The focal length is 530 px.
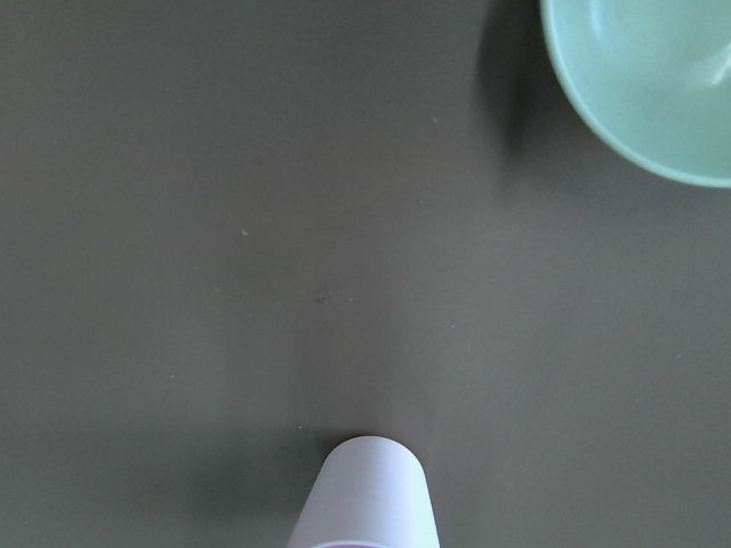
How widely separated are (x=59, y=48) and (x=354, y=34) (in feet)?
0.435

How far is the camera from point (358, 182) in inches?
9.60

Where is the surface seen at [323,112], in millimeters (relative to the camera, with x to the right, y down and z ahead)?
(-19, -71, 235)

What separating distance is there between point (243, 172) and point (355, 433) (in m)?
0.151

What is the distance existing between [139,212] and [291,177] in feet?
0.257

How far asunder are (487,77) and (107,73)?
0.168 m

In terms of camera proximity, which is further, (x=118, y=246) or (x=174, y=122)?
(x=118, y=246)

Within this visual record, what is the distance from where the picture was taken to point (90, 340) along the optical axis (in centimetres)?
28.5

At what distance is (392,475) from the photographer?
0.841 ft

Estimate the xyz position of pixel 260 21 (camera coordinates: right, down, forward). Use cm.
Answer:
(-4.5, -10.7, 22.4)

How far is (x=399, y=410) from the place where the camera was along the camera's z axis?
0.929 ft

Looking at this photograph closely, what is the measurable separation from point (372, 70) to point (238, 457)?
221 mm

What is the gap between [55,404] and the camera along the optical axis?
0.989ft

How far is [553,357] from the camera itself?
0.265 metres

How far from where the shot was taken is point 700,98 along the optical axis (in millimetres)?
204

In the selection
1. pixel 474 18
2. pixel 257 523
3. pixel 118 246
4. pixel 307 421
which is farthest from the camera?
pixel 257 523

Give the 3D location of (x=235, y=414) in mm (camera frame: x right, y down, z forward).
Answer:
(-73, 79, 293)

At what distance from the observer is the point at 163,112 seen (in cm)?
24.1

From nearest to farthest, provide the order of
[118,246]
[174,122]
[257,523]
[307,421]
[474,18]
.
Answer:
1. [474,18]
2. [174,122]
3. [118,246]
4. [307,421]
5. [257,523]

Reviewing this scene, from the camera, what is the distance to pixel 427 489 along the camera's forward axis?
0.981 feet

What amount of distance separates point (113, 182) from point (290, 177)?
0.087m

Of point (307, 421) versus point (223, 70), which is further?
point (307, 421)

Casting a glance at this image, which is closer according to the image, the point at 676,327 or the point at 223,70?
the point at 223,70
